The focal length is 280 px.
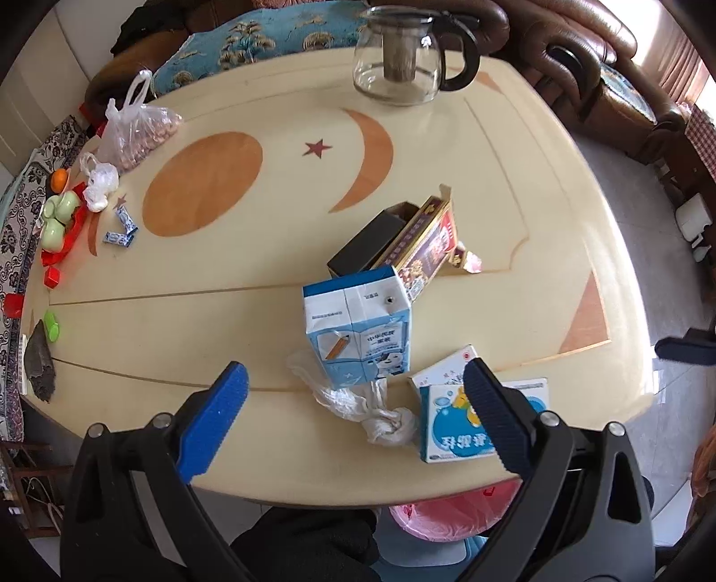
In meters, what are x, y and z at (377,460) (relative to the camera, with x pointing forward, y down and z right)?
(0.208, 0.150, 0.016)

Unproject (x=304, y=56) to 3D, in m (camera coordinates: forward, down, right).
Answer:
(0.436, -0.508, -0.117)

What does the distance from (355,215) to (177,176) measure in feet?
0.950

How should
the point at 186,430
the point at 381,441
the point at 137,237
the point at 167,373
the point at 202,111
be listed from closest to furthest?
the point at 186,430, the point at 381,441, the point at 167,373, the point at 137,237, the point at 202,111

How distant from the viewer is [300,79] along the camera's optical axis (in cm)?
39.5

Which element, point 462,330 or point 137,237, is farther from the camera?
point 137,237

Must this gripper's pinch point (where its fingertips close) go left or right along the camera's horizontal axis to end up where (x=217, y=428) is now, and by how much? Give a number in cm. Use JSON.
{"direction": "left", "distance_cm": 5.0}

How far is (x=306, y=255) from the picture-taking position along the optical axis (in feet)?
0.896

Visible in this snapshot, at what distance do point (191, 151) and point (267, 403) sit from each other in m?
0.395

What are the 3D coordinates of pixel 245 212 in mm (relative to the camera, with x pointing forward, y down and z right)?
(295, -89, -132)

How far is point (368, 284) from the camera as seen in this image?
6.86 inches

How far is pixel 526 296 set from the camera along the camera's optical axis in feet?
0.823

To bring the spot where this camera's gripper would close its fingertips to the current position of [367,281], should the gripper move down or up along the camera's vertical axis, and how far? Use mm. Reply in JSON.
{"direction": "up", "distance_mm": 39}

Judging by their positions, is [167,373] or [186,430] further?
[167,373]

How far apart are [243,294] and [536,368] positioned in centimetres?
30.7

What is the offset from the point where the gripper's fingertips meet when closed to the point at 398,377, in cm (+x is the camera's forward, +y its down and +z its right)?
(10.1, 4.3, 3.5)

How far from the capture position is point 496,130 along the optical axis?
0.335 metres

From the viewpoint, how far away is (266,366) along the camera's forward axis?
23.8cm

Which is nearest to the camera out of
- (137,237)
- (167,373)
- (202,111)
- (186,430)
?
(186,430)

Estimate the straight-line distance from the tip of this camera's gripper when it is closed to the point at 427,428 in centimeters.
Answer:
9.7

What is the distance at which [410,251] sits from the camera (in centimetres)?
20.1

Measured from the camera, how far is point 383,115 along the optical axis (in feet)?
1.134

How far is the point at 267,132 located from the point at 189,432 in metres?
0.398

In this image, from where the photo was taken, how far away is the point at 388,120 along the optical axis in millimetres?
341

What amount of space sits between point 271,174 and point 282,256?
0.120 metres

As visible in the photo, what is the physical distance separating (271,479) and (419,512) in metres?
0.371

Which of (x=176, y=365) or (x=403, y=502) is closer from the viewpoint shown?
(x=403, y=502)
